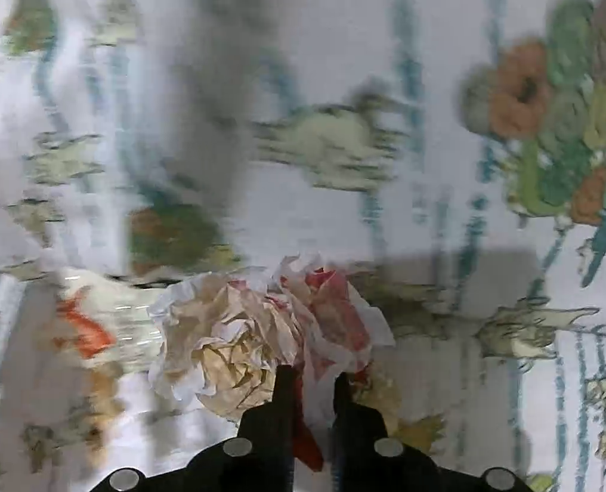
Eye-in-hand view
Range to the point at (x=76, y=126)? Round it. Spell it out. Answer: sixteen centimetres
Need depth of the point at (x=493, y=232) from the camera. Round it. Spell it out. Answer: eleven centimetres
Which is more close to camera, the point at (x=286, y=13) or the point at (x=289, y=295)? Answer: the point at (x=286, y=13)
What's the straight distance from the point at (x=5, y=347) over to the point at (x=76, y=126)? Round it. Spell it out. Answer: twenty-four centimetres
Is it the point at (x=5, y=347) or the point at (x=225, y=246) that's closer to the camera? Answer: the point at (x=225, y=246)
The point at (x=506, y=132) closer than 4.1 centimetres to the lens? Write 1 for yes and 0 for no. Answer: 0
